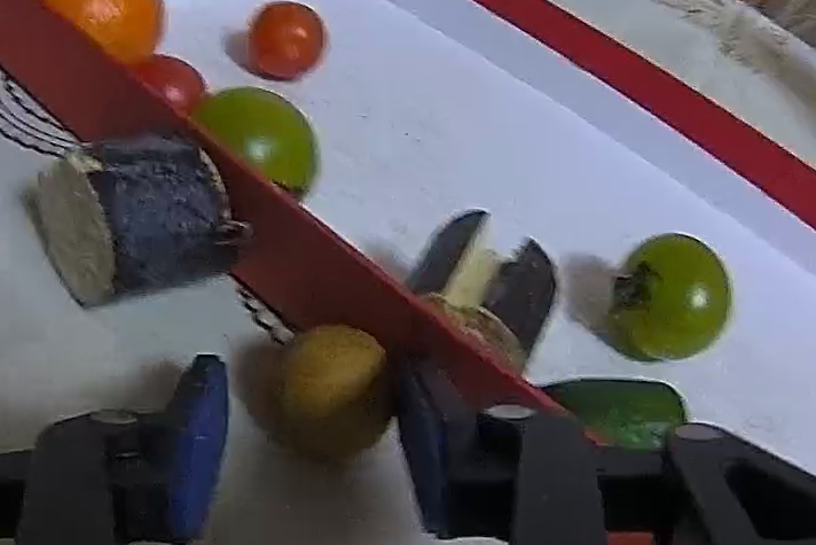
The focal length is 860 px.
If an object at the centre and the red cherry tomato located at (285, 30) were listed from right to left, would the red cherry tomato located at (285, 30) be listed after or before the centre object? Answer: after
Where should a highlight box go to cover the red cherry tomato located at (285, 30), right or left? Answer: left
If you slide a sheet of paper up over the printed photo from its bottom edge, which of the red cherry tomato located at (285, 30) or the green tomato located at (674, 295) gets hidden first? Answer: the green tomato
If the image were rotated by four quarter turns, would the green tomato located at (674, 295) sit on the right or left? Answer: right
